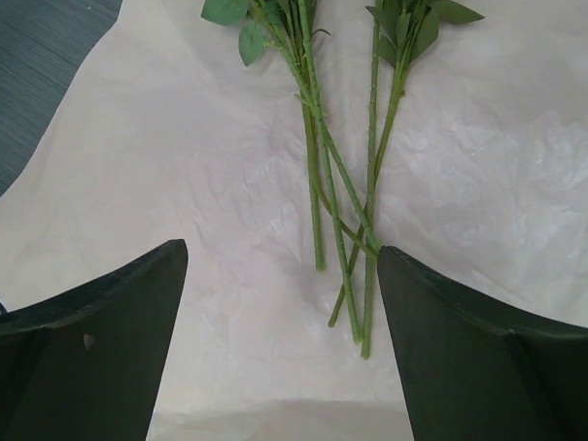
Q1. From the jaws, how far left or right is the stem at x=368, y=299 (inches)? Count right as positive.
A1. +2.4

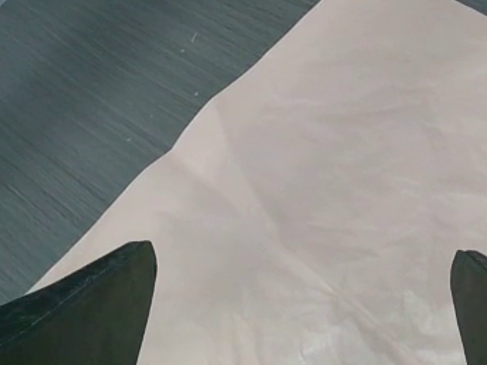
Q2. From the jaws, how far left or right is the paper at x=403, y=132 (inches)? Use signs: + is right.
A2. +3.0

